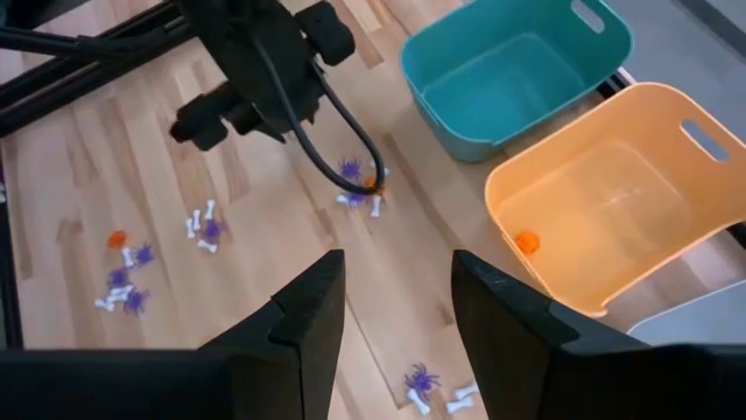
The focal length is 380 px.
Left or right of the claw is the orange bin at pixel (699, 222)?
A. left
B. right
B. right
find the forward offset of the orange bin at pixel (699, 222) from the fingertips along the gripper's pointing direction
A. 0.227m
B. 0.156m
A. 0.227m
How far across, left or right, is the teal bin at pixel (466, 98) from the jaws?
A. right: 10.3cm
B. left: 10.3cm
A. right: 10.3cm
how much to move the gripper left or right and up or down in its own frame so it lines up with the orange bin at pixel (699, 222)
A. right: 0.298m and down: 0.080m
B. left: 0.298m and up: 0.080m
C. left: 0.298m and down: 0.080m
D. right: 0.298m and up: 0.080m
A. right: 0.298m and down: 0.080m
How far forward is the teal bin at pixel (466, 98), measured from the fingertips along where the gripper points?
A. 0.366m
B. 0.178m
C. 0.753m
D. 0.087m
A. 0.366m
